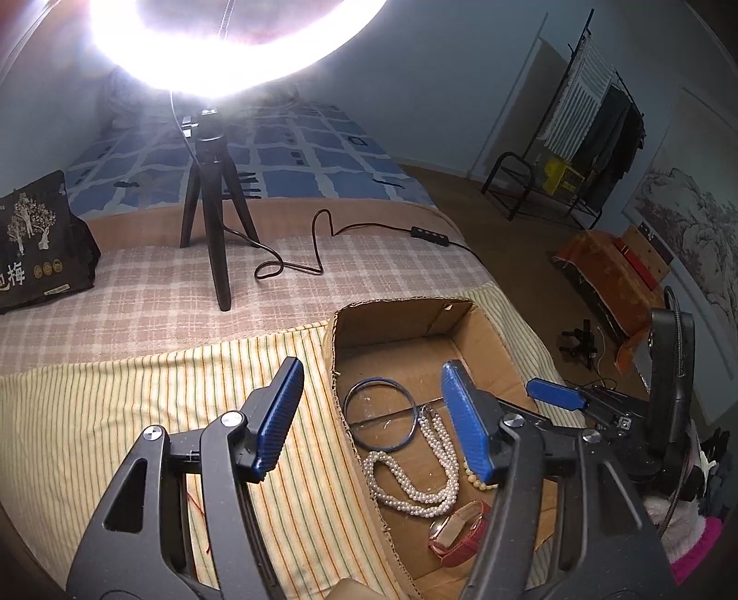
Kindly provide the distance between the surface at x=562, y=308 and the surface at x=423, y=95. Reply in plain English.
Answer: It's about 139.7 centimetres.
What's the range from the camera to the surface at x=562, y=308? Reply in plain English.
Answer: 113.8 centimetres from the camera.
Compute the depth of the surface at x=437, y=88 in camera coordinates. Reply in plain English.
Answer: The camera is 134.8 centimetres from the surface at x=437, y=88.
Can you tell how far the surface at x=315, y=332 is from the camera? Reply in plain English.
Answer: Somewhere near 29.2 centimetres.
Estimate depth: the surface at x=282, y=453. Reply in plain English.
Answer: Estimated at 19.7 centimetres.
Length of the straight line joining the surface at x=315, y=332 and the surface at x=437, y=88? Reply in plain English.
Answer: ~170.2 centimetres
